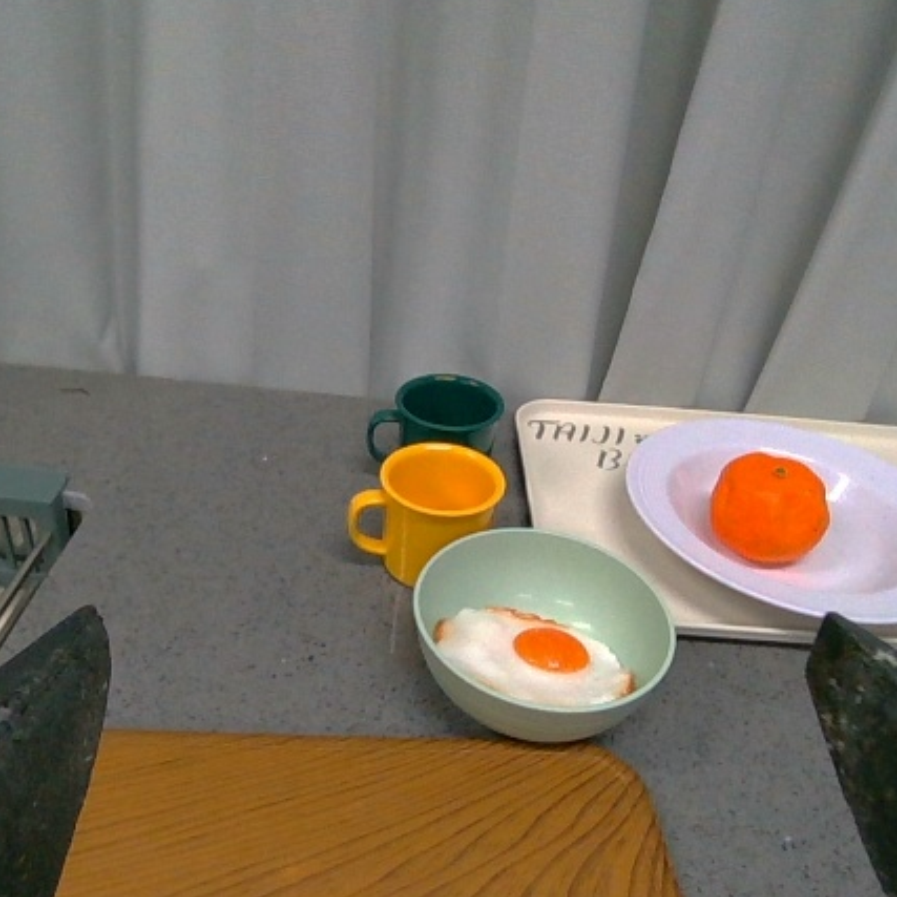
The along-axis distance from the fingertips to the bowl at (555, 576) works out to 31 centimeters.
Relative to the camera, the yellow mug sits at a depth of 53 centimeters.
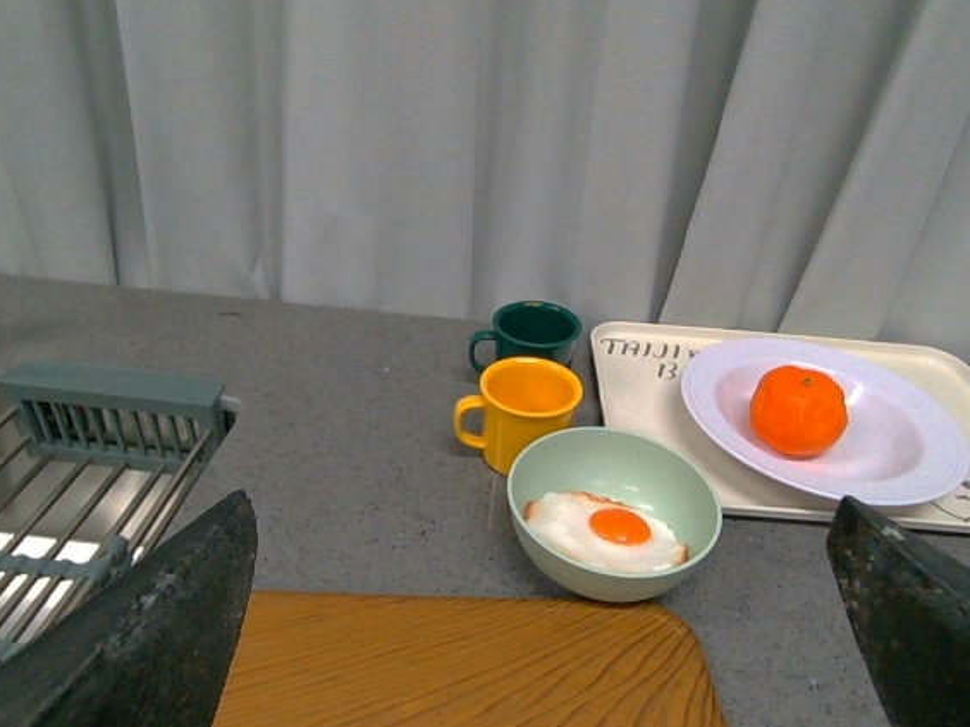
The along-axis distance from the fingertips to the yellow mug works out to 38 centimeters.
Relative to the camera, the bowl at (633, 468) sits at a depth of 48 centimeters.
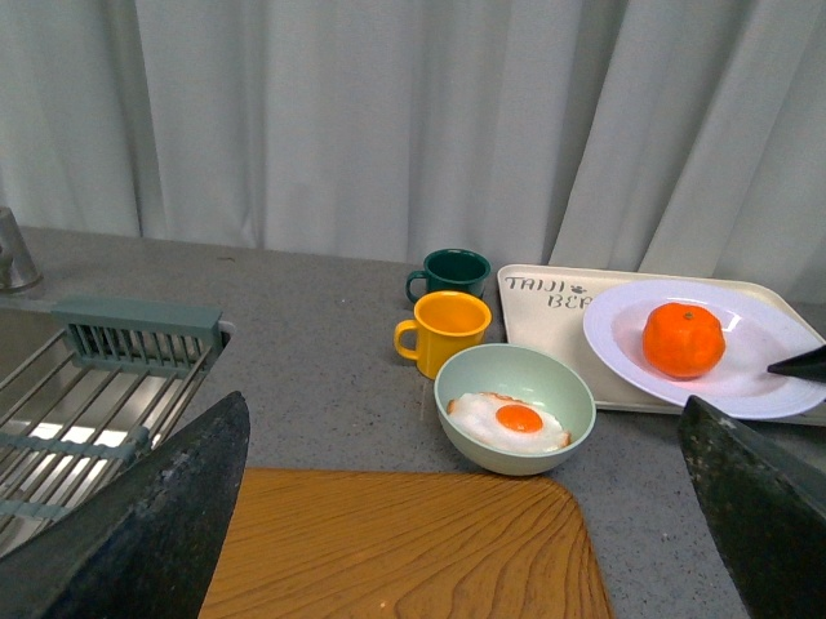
The along-axis distance from the fingertips to the yellow mug works out to 38 centimeters.
Relative to the camera, the bowl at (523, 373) sits at a depth of 48 centimeters.
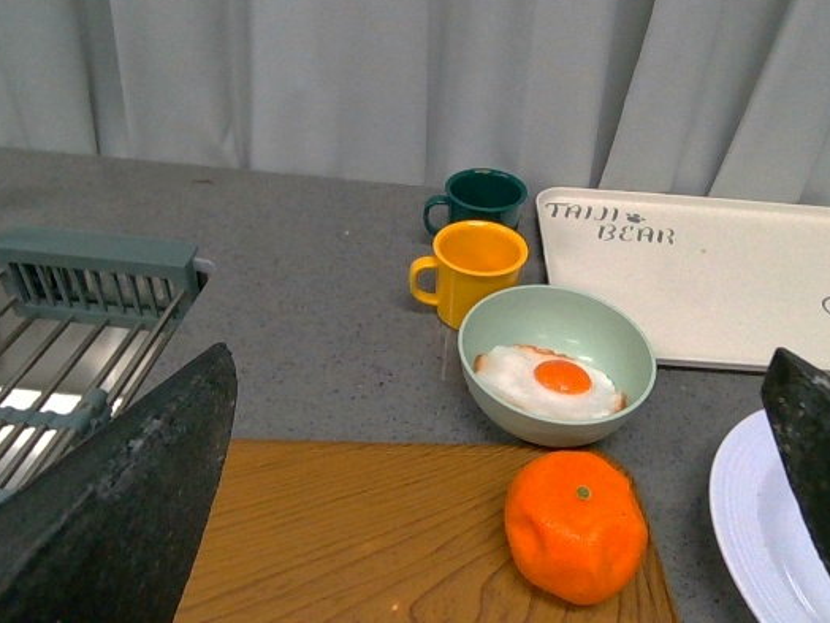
The along-axis distance from the fingertips to the yellow mug works out to 32 centimeters.
Relative to the camera, the bowl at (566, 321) sits at a depth of 48 centimeters.
